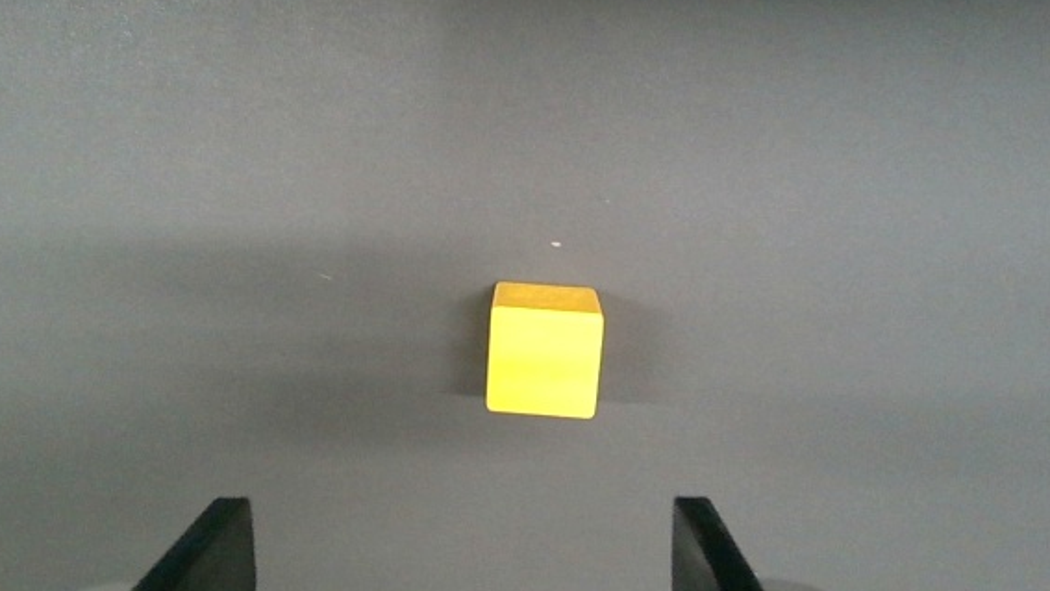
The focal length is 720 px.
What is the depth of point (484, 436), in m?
0.385
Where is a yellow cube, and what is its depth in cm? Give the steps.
Position in the image: (547, 326)
Opposite edges: (541, 413), (549, 286)
Size in pixels = sqrt((549 - 541)**2 + (413 - 286)**2) = 127 px
Actual size ~ 6.2 cm
Depth = focal length * actual size / size in pixels = 720 * 6.2 / 127 = 35.1 cm
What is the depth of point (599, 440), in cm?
38.4
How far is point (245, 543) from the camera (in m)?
0.147
